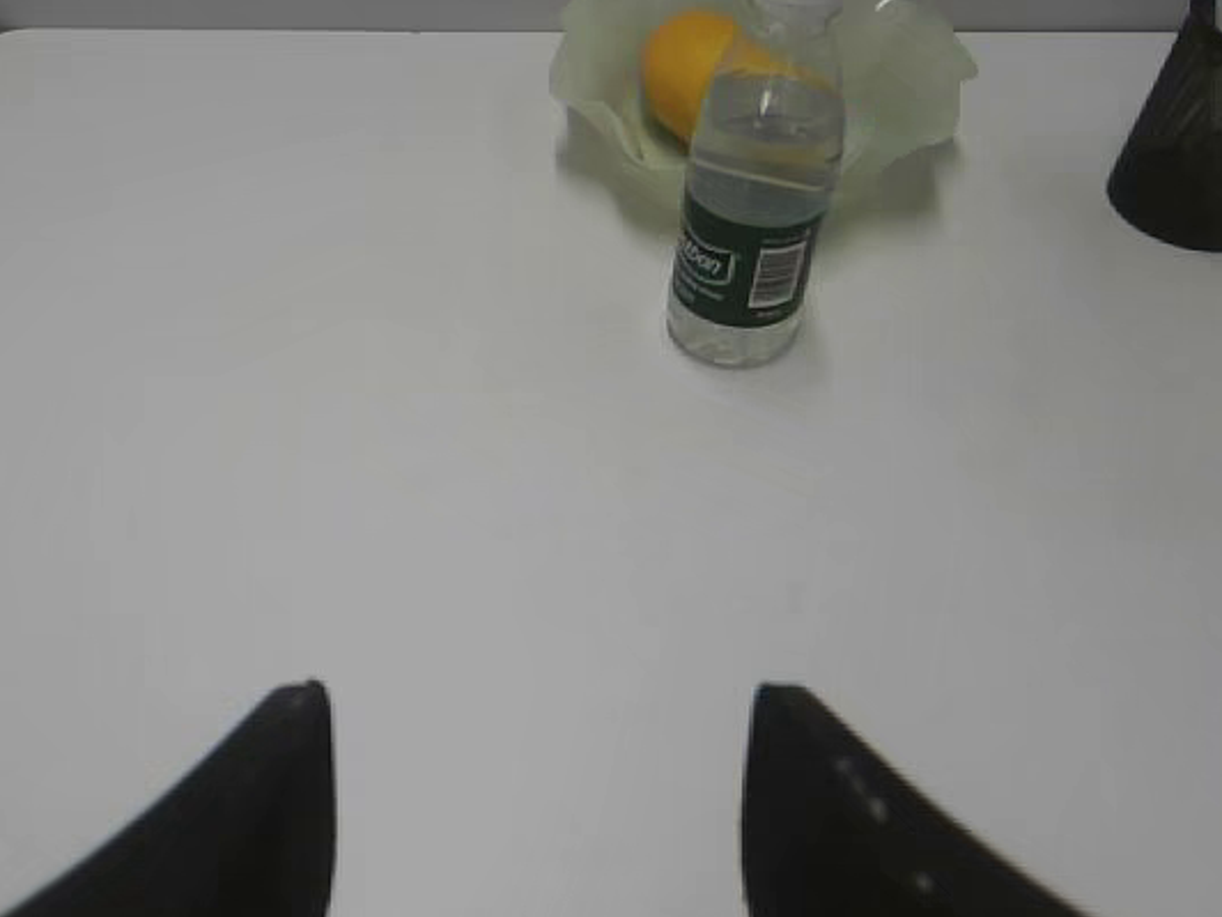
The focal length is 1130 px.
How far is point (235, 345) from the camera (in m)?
0.50
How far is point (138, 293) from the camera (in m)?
0.53
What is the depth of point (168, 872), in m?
0.08
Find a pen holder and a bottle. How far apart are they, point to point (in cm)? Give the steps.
Pen holder: pixel (1179, 182), depth ≈ 54.8 cm
Bottle: pixel (770, 134), depth ≈ 41.8 cm
Offset in the image plane ≈ 22.6 cm
Depth offset = 54.8 - 41.8 = 13.0 cm
Distance = sqrt(offset in the image plane^2 + depth offset^2) = sqrt(22.6^2 + 13.0^2) = 26.1 cm
